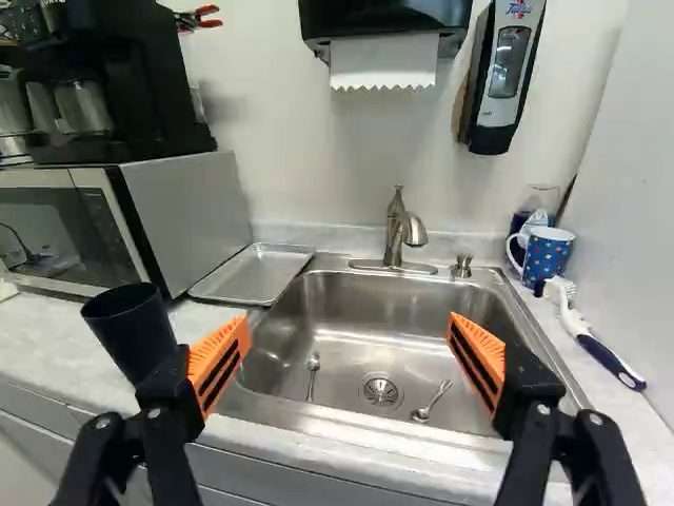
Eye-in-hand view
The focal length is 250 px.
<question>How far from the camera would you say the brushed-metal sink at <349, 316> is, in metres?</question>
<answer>roughly 0.783 metres</answer>
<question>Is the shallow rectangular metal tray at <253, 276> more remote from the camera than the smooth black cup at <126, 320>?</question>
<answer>yes</answer>
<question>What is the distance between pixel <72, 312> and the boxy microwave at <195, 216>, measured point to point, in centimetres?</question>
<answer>roughly 36.2 centimetres</answer>
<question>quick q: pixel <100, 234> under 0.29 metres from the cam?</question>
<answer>no</answer>
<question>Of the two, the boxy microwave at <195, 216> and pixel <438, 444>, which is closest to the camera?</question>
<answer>pixel <438, 444></answer>
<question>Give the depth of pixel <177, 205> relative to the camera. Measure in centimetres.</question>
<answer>roughly 55.3 centimetres</answer>
